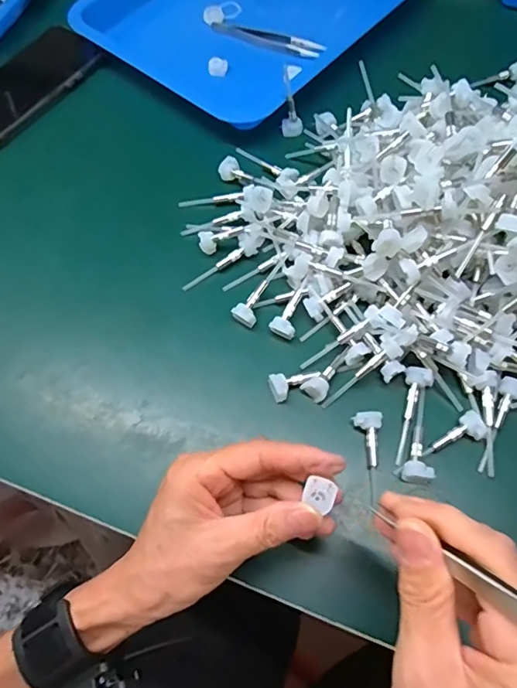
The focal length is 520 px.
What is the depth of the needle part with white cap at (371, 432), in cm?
33.7
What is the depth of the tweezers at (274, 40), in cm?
52.4
